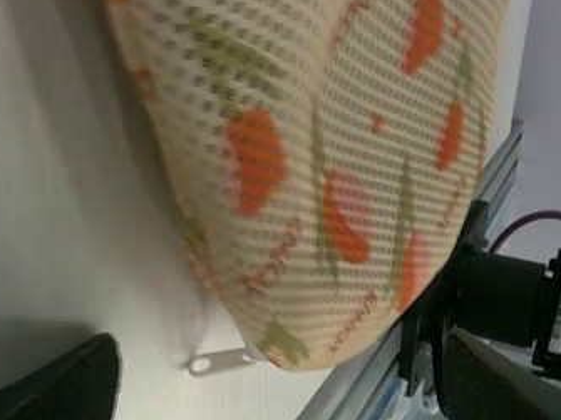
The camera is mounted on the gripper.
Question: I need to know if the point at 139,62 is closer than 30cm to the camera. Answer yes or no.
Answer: yes

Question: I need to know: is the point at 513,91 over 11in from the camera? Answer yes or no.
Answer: yes

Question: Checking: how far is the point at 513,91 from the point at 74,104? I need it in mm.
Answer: 573mm

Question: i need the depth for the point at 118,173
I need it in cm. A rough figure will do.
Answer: 14cm

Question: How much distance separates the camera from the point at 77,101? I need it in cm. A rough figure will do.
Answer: 13cm

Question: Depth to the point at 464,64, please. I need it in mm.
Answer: 196mm

